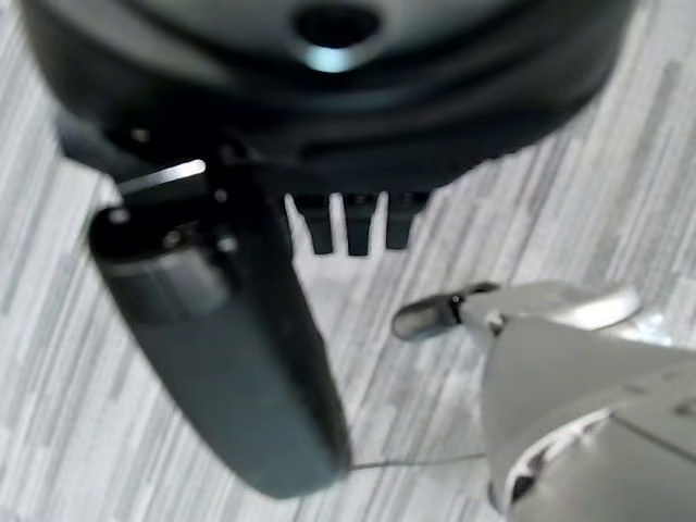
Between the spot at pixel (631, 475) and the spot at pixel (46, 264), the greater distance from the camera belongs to the spot at pixel (46, 264).
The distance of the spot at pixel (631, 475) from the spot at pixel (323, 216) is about 13.5 cm.
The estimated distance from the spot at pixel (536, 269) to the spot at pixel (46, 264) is 96.8 cm.
